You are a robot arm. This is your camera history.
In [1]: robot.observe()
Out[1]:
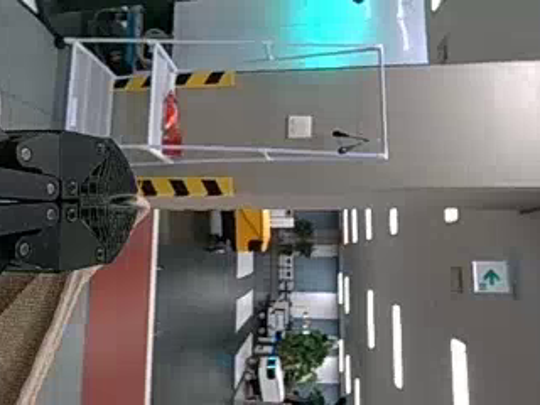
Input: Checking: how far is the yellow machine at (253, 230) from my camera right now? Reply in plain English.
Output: That's 4.49 m.
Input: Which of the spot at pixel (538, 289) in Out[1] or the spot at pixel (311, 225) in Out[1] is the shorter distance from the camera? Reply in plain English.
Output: The spot at pixel (538, 289) in Out[1] is nearer the lens.
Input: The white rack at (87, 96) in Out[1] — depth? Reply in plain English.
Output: 1.84 m.
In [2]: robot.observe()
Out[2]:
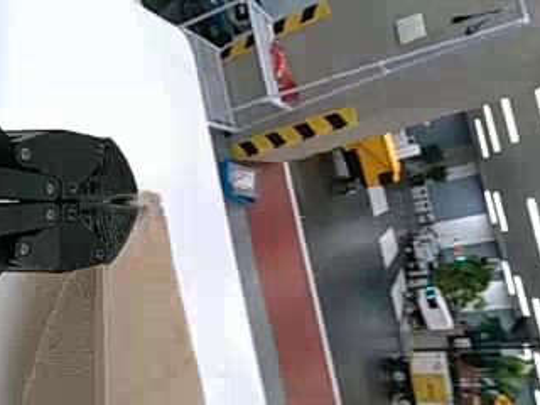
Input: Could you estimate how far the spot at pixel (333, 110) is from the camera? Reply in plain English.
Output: The spot at pixel (333, 110) sits about 2.02 m away.
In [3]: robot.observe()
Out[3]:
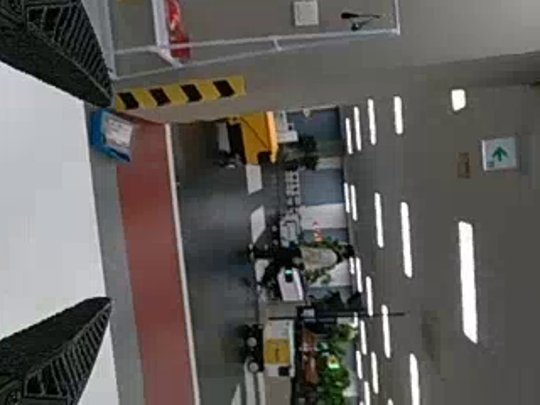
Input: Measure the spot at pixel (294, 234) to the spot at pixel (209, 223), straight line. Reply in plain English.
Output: Roughly 5.72 m in a straight line.
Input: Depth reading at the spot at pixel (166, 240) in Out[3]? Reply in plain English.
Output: 2.81 m, roughly.
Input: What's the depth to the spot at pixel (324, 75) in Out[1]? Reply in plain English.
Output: It's about 2.01 m away.
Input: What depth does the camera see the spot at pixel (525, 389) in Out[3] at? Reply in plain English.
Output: It's roughly 2.94 m from the lens.
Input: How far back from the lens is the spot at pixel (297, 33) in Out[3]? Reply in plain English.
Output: The spot at pixel (297, 33) in Out[3] sits about 1.91 m away.
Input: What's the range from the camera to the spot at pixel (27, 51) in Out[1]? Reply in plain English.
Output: Somewhere near 1.50 m.
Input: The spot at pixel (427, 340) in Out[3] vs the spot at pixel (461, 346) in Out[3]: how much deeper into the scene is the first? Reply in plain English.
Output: 1.20 m.
